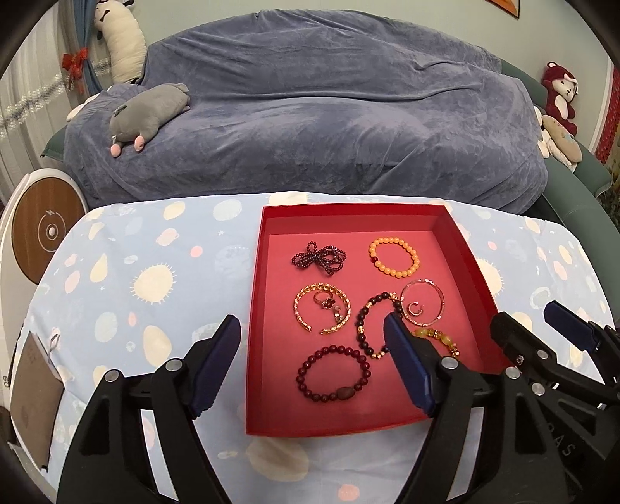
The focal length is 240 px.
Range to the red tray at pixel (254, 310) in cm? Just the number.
19.9

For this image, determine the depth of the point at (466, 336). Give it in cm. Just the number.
21.5

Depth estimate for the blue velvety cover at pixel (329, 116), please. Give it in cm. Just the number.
71.5

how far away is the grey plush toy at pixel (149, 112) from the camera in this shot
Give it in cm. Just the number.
64.5

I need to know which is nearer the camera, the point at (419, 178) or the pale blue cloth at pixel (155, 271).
pale blue cloth at pixel (155, 271)

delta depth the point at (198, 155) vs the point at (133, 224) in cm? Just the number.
35.2

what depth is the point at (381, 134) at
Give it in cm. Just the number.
67.8

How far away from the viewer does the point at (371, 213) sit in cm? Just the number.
29.2

